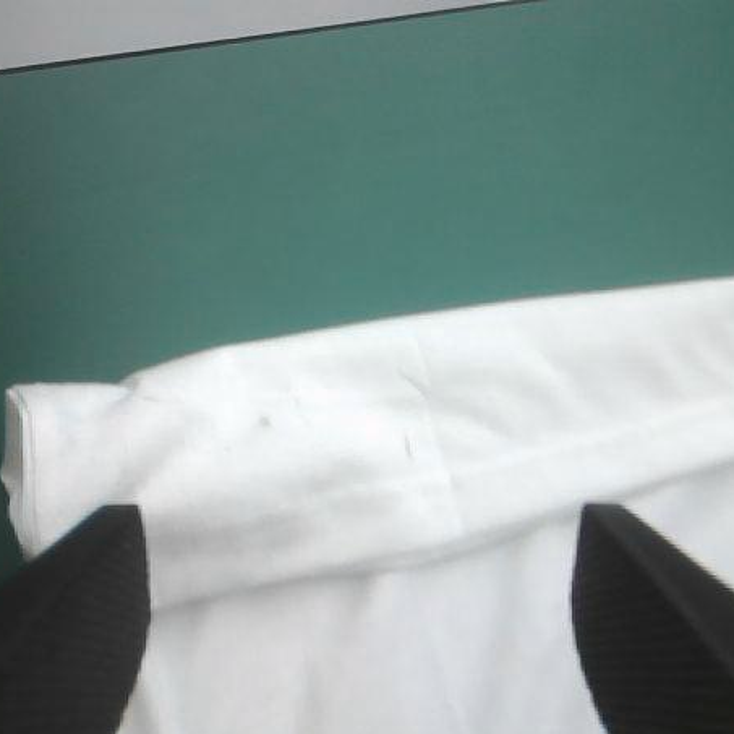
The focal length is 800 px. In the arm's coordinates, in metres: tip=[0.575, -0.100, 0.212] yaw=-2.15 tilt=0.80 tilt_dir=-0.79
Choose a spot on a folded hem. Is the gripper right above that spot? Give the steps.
Folded hem: pixel (415, 439)
Spot straight below the gripper: (273, 633)
Error right in the image ≈ 0.045 m
Error up in the image ≈ 0.059 m
Image right, in the arm's axes = (cos(yaw), sin(yaw)) = (cos(-2.15), sin(-2.15)) = (-0.547, -0.837)
Image up, in the arm's axes = (-sin(yaw), cos(yaw)) = (0.837, -0.547)
Move = error right × image right + error up × image up = 0.045 × (-0.547, -0.837) + 0.059 × (0.837, -0.547) = (0.025, -0.070) m
Goal = tip + move = (0.575, -0.100) + (0.025, -0.070) = (0.600, -0.170) m
Length of the move = √(0.025² + (-0.070)²) = 0.074 m
Lined up (within 0.02 m)? 0.074 ≥ 0.02, so no
